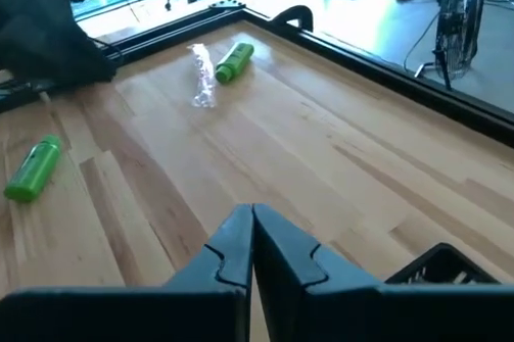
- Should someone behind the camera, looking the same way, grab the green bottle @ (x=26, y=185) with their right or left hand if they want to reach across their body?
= right
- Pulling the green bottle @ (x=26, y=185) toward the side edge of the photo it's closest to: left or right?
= left
